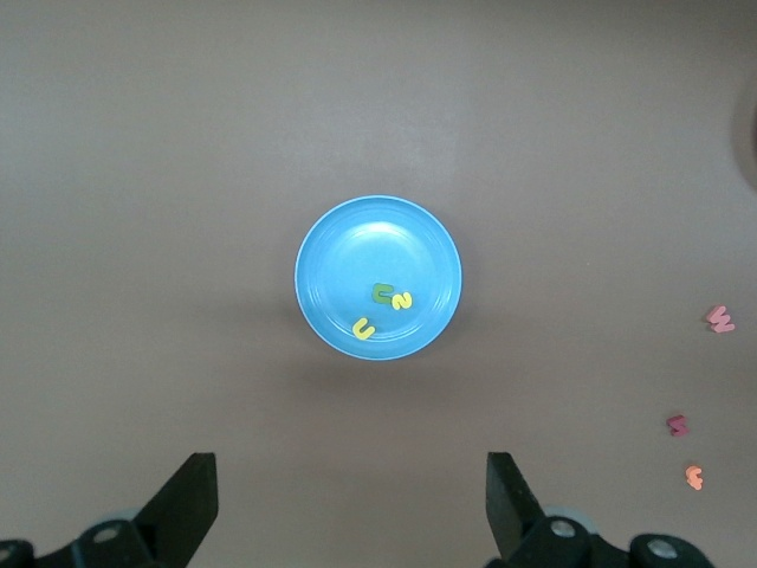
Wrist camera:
Input: For the blue plate, is its width over 20 in?
Output: No.
Input: Find the distance between the blue plate and the camera. A rough figure will do. Reply in plain English.
Output: By my estimate, the blue plate is 22 in from the camera.
